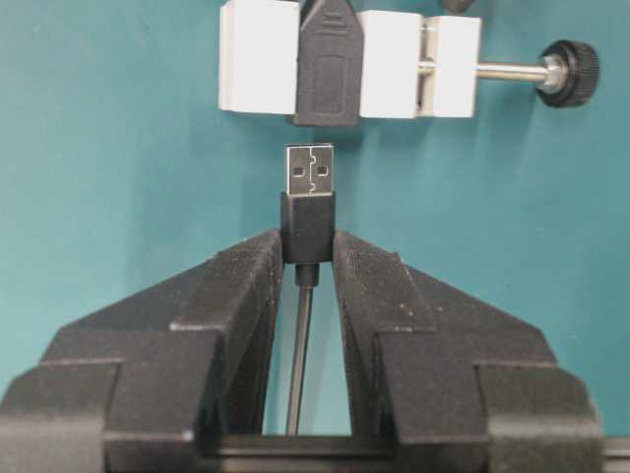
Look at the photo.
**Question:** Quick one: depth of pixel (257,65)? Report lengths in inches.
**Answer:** around 5.7 in

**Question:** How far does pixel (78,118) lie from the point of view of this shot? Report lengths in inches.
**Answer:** around 6.0 in

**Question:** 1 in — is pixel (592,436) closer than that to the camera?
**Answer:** nope

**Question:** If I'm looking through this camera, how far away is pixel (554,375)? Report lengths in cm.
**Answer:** around 7.8 cm

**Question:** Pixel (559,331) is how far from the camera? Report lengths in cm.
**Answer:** around 20.3 cm

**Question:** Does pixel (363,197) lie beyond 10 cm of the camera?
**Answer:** yep

